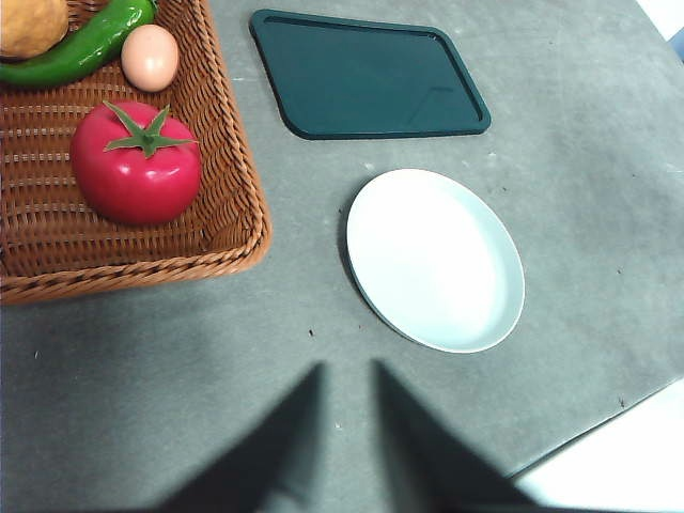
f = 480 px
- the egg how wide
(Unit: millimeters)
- 43 mm
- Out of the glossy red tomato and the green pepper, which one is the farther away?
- the green pepper
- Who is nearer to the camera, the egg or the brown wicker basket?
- the brown wicker basket
